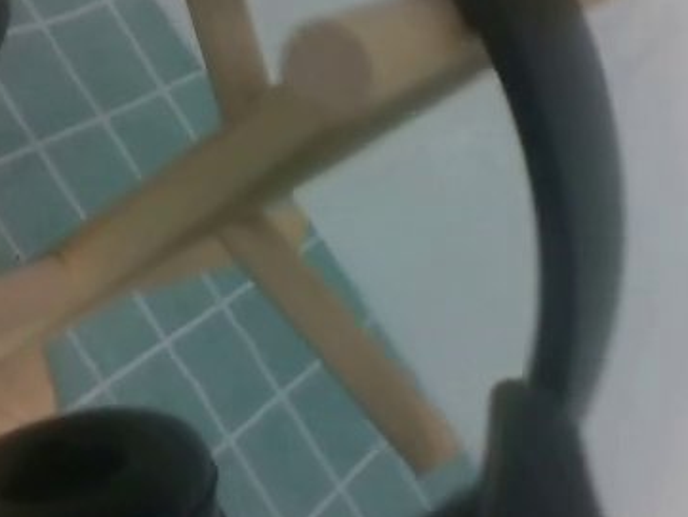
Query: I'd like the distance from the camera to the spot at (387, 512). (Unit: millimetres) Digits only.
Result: 550
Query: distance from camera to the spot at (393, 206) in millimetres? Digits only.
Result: 564
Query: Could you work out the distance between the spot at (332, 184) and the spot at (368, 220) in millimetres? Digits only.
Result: 26
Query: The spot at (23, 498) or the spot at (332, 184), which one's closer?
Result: spot at (23, 498)
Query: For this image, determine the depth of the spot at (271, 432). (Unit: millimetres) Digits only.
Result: 518
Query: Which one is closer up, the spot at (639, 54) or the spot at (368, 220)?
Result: spot at (639, 54)
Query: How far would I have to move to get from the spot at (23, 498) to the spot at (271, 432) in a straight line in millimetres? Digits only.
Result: 278
